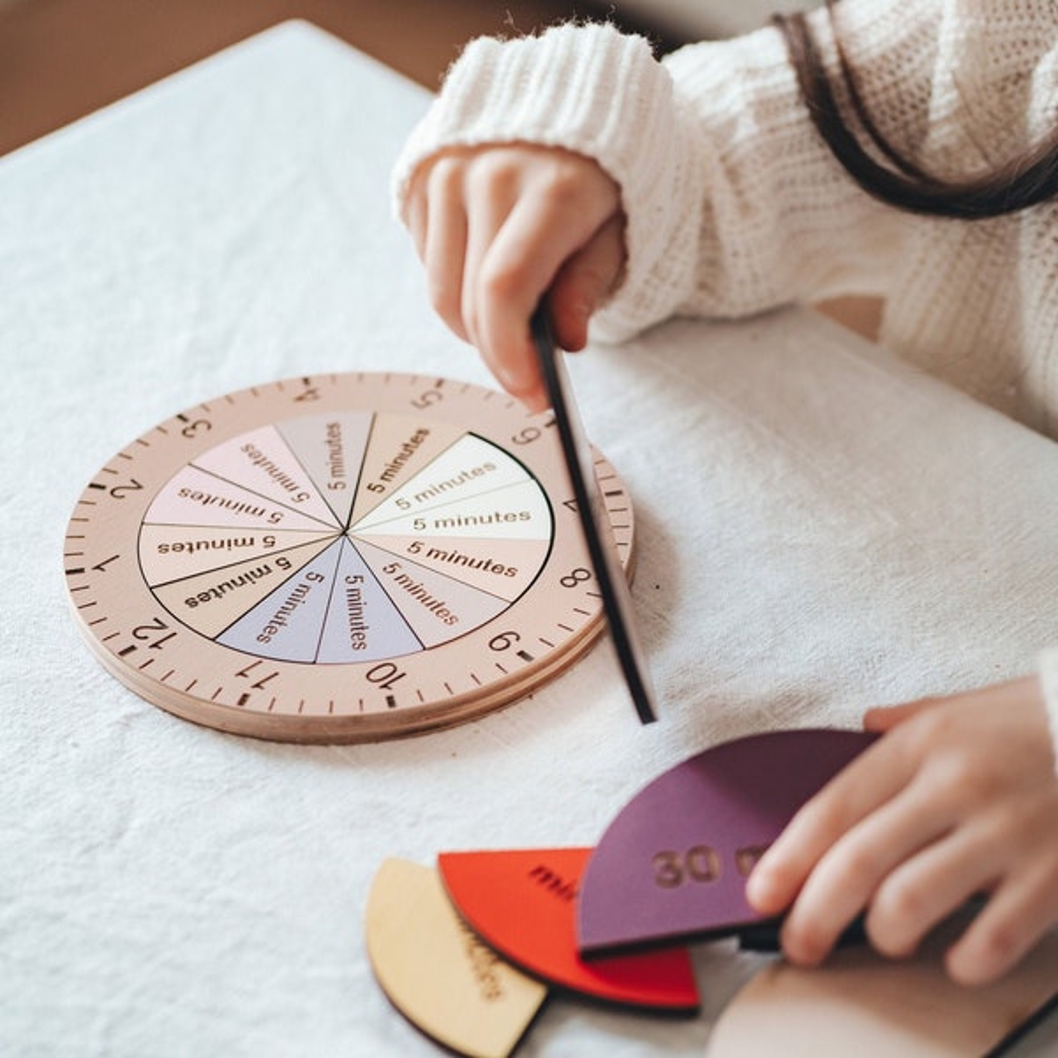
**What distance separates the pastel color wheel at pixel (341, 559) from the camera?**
72.5 cm.

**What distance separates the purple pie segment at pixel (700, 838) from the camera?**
63.4 cm.

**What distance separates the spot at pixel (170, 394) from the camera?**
81.9 cm.

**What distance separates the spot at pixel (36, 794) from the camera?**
67.0 cm.

